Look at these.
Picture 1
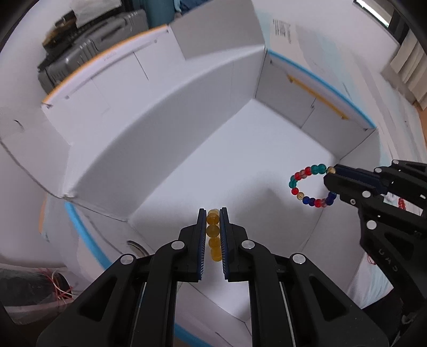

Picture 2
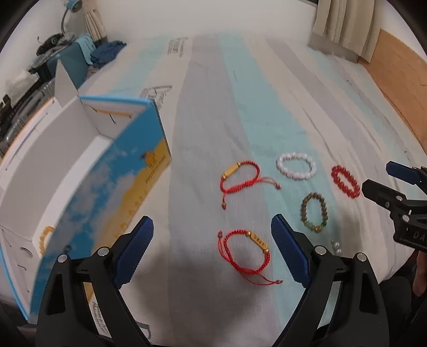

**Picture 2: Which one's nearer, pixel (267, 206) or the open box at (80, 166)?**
For pixel (267, 206) versus the open box at (80, 166), closer to the camera is pixel (267, 206).

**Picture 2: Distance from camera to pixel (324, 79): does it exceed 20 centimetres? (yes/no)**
Yes.

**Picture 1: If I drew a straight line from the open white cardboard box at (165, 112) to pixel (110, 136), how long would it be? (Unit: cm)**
The real-world distance between the open white cardboard box at (165, 112) and pixel (110, 136) is approximately 5.9 centimetres.

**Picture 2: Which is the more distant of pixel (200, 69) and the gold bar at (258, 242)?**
Of pixel (200, 69) and the gold bar at (258, 242), the camera is farther from pixel (200, 69).

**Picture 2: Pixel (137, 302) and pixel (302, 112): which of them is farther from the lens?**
Ranking pixel (137, 302) and pixel (302, 112) by depth, the farther comes out as pixel (302, 112).

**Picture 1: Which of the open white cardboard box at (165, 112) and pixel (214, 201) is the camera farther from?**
Between the open white cardboard box at (165, 112) and pixel (214, 201), the more distant from the lens is pixel (214, 201).

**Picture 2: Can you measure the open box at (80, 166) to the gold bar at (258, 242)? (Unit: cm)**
The gold bar at (258, 242) lies at a distance from the open box at (80, 166) of about 37.4 centimetres.

